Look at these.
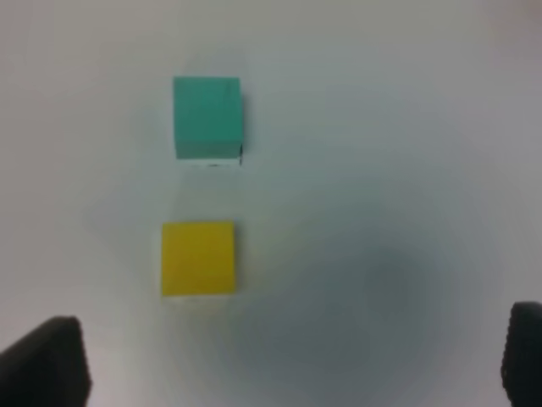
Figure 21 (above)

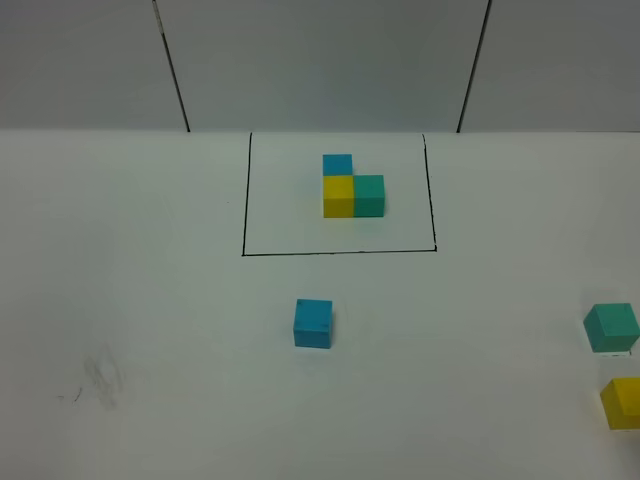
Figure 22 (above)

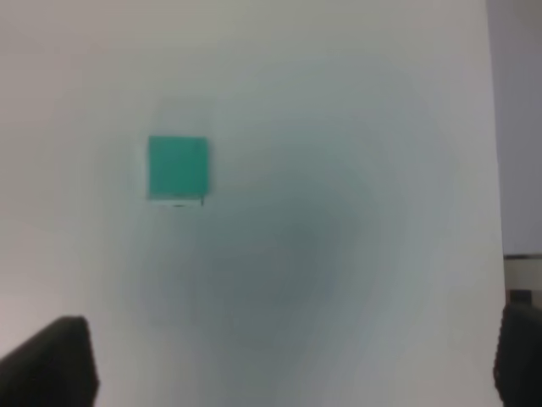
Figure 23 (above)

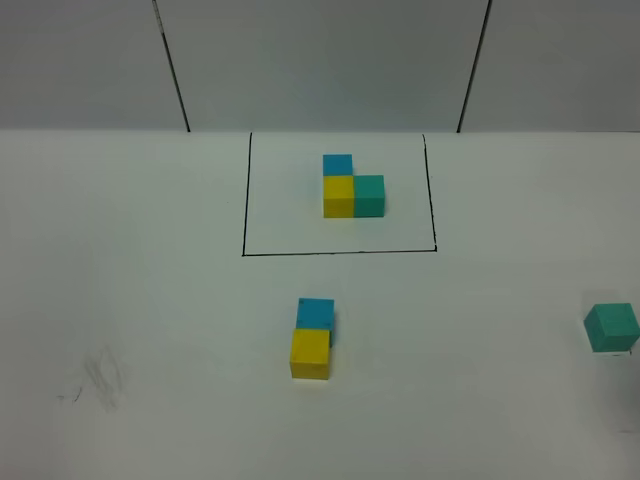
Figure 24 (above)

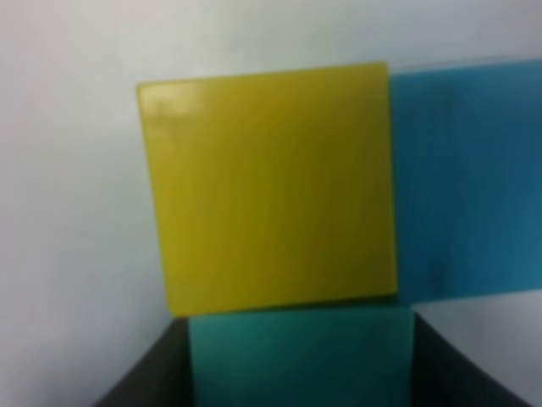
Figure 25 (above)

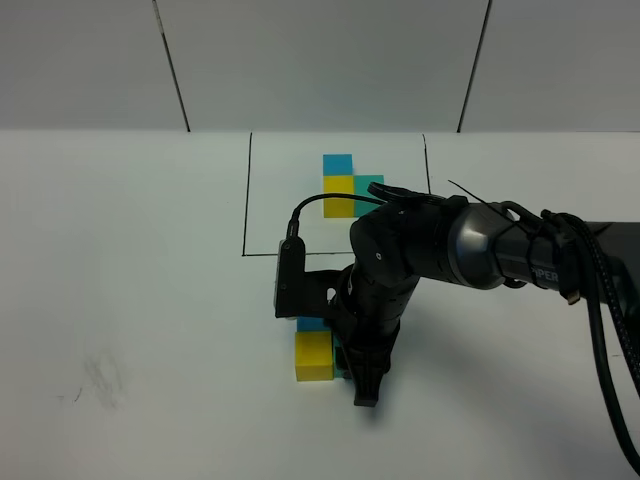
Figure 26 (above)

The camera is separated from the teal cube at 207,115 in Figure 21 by 301 millimeters.
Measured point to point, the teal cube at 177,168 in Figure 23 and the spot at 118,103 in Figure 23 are 81 millimeters apart.
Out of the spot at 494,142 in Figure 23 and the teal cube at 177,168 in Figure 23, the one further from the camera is the spot at 494,142 in Figure 23.
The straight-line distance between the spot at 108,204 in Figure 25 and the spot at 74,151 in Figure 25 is 16 millimeters.
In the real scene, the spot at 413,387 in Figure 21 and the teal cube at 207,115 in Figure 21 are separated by 212 millimeters, point to point.
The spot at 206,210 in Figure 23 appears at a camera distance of 399 millimeters.
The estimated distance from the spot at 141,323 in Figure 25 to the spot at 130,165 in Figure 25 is 43 millimeters.
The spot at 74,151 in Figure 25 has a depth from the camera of 131 millimeters.
